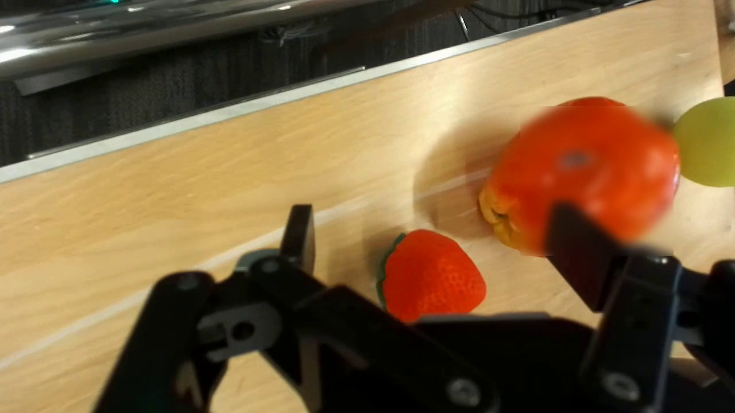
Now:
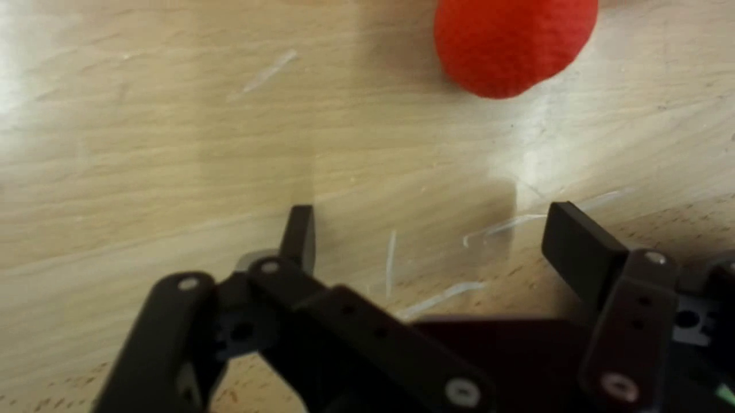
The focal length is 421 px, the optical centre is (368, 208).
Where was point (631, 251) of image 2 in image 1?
on the gripper
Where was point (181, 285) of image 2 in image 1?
on the gripper
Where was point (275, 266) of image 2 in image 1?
on the gripper
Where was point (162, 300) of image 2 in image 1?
on the gripper
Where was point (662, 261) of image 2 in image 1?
on the gripper
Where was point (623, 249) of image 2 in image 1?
on the gripper
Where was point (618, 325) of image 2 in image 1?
on the gripper
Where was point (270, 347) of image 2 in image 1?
on the gripper
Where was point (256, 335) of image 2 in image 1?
on the gripper
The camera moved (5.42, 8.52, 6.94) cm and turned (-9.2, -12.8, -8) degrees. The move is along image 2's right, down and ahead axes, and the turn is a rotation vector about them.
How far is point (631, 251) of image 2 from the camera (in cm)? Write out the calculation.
In image 1: it moves with the camera, so can't triangulate
Depth ≈ 11.7 cm
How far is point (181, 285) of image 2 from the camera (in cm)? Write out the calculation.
In image 1: it moves with the camera, so can't triangulate
Depth ≈ 10.2 cm
